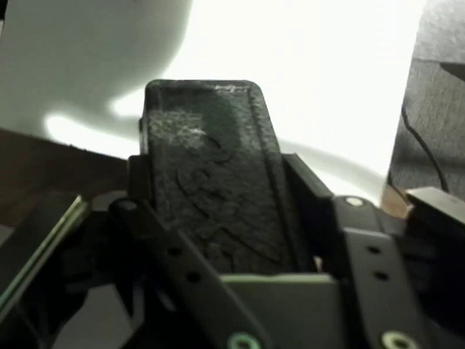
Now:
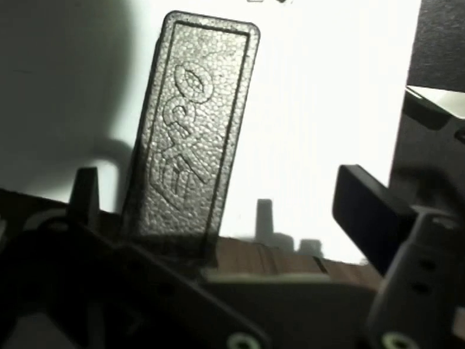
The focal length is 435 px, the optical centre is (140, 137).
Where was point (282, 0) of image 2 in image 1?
out of view
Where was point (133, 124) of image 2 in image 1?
hidden
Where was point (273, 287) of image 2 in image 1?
on the gripper
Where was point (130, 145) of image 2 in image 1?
hidden
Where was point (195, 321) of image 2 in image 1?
on the gripper
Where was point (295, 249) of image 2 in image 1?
hidden
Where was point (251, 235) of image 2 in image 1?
hidden
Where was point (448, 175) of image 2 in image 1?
out of view
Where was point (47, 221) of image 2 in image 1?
on the gripper
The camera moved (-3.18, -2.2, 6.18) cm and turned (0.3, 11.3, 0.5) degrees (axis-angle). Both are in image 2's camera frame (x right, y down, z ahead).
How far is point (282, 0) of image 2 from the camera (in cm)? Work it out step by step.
Same point in image 1: out of view, so can't triangulate
Depth by eye ≈ 23.8 cm
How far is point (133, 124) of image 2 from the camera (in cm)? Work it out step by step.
Same point in image 1: hidden, so can't triangulate
Depth by eye ≈ 24.9 cm
